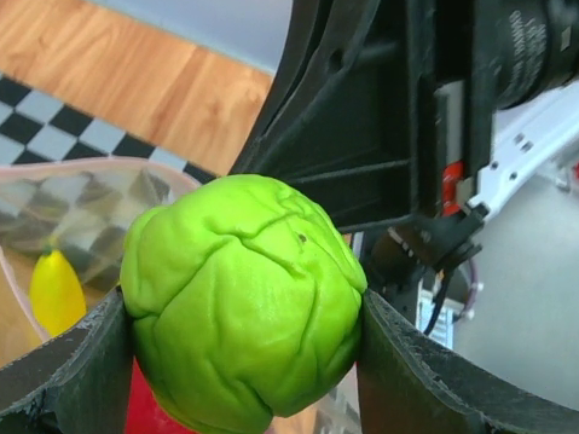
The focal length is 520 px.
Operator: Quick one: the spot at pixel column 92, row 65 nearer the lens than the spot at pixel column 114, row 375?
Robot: no
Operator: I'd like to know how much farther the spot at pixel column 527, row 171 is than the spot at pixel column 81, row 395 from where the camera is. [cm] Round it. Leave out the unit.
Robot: 38
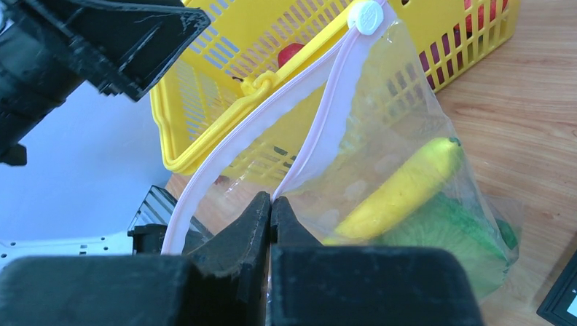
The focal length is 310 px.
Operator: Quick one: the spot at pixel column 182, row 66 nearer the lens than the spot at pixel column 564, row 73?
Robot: no
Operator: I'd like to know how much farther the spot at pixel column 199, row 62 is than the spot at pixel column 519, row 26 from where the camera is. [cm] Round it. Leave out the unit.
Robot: 15
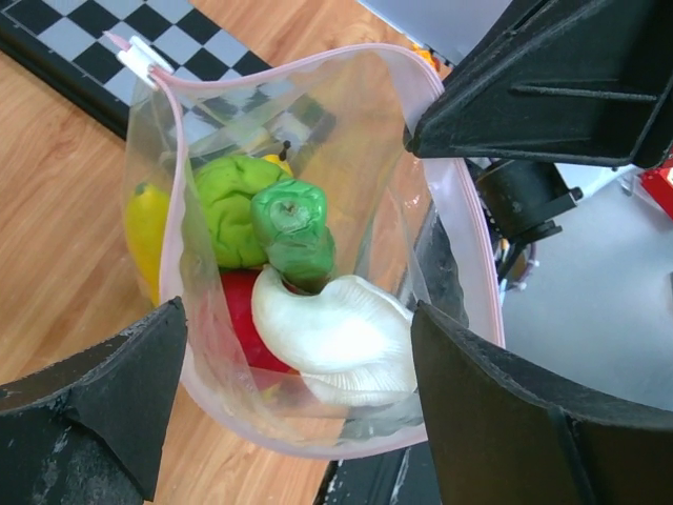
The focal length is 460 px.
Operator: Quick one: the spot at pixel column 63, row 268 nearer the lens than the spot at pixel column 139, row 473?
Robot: no
